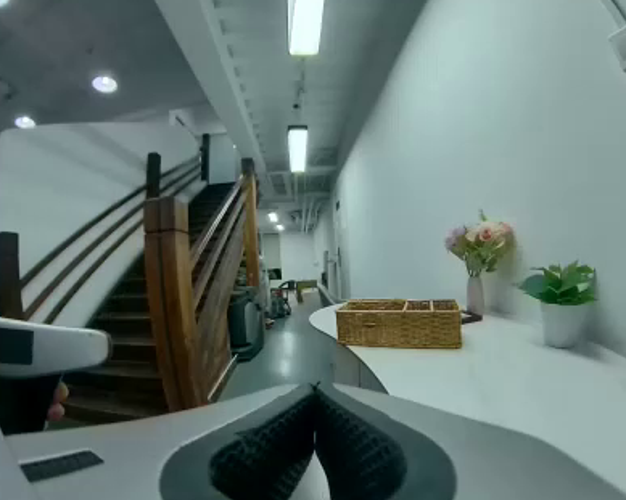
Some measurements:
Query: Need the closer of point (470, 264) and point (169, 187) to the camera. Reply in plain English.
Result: Point (470, 264) is closest.
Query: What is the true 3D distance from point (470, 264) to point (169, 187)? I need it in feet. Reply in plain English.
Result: Just about 14.0 feet.
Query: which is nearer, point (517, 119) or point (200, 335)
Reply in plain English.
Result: Point (517, 119), I think.
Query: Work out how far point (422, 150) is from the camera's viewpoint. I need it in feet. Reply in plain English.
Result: 4.0 feet or so.
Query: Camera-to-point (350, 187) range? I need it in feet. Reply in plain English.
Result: Depth: 10.1 feet.
